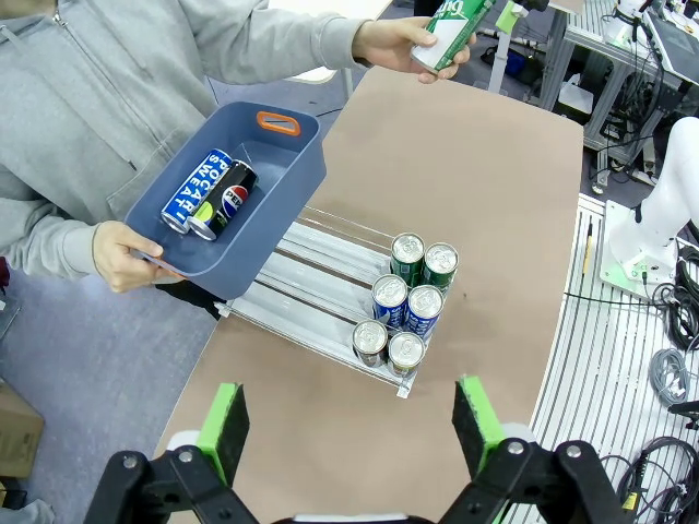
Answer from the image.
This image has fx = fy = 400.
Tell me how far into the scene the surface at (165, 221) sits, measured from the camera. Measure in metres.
0.53 m.
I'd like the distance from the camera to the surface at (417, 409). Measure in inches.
25 in.
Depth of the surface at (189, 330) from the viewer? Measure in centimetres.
165 cm.
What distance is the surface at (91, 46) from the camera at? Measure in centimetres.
40 cm.
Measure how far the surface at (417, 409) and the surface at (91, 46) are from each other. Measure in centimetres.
76 cm.
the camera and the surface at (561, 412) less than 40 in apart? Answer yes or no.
Yes.
